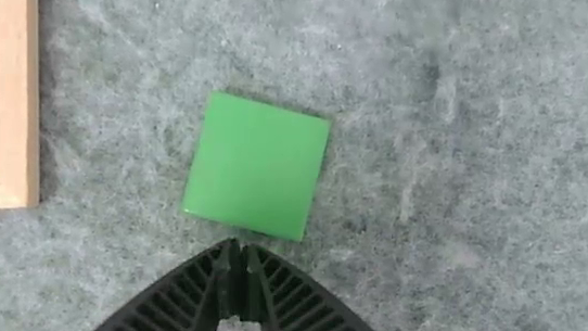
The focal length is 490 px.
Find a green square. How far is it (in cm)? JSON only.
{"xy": [257, 167], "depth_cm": 14.1}
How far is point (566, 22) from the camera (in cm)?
15.9
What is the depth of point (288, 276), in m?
0.118
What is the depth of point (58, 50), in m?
0.137
